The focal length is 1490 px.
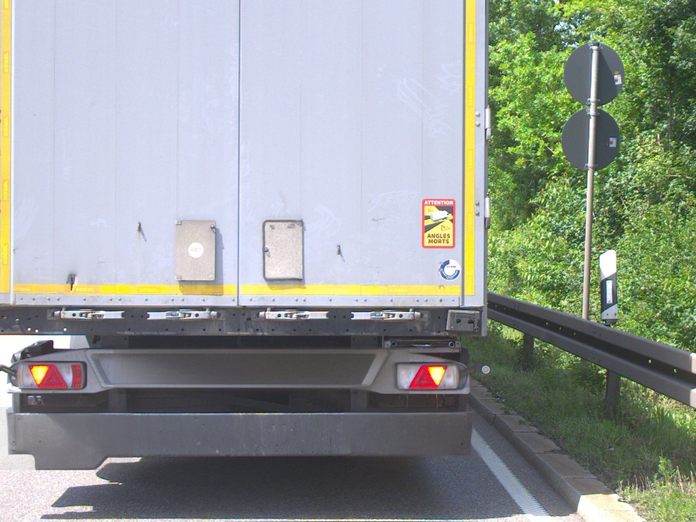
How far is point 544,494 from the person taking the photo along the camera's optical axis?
28.2ft

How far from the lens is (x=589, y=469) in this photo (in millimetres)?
9023

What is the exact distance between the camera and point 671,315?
15.1 metres

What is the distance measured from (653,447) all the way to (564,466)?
97 centimetres

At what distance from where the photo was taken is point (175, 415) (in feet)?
28.2

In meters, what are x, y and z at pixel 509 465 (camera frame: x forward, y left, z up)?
(9.79, -1.06, -1.34)

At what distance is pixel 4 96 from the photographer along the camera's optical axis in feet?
24.5

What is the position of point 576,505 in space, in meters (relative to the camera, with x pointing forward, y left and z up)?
(8.31, -1.27, -1.36)

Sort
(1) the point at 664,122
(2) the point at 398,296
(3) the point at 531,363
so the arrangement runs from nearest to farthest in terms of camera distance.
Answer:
(2) the point at 398,296, (3) the point at 531,363, (1) the point at 664,122

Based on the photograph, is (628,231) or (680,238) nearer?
(680,238)

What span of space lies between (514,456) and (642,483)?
1.85m

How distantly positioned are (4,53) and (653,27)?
13.3 meters

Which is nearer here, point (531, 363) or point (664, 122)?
point (531, 363)

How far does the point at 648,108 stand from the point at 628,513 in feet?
46.9

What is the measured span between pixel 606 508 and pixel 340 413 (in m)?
1.73

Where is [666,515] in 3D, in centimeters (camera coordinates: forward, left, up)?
(751, -160, -127)

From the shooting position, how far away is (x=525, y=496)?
8.71 metres

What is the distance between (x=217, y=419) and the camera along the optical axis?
28.9 feet

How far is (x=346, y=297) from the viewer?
753cm

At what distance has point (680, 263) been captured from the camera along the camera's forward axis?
17900mm

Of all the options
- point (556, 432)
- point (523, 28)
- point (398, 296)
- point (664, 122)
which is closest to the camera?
point (398, 296)

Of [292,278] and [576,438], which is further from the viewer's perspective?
[576,438]

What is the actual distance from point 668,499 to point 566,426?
299 centimetres
